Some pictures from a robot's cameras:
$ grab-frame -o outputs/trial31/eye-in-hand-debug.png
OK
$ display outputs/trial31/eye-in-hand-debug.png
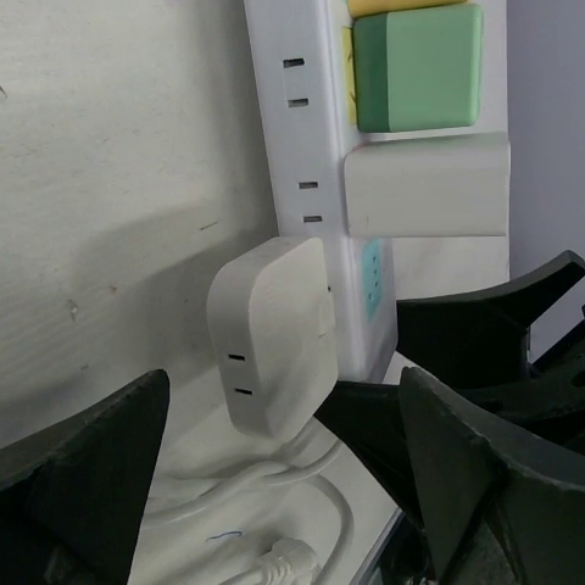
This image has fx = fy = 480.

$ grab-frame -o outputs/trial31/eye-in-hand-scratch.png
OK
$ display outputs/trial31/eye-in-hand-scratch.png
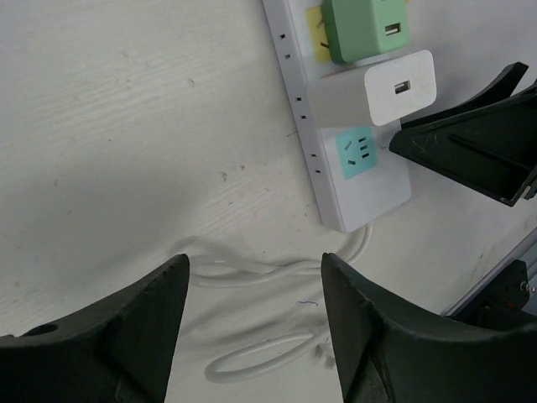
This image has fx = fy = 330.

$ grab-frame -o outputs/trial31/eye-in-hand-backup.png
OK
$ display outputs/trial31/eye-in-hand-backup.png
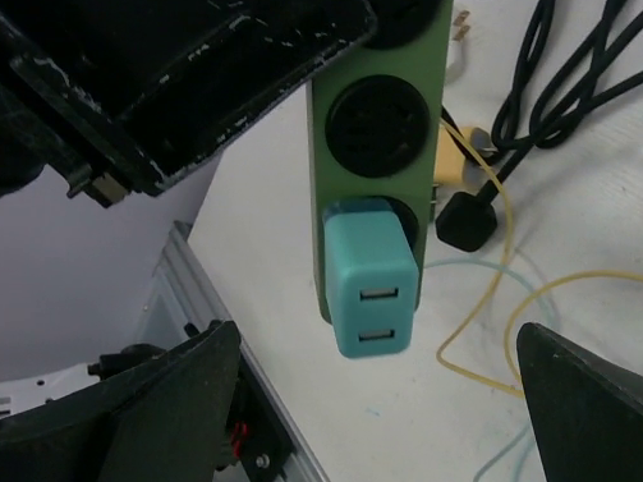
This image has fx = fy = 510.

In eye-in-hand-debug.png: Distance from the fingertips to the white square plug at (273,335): 0.5 in.
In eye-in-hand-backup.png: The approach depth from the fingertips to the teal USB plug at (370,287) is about 0.5 in.
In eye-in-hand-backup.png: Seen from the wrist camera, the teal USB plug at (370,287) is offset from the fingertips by 0.1 in left.
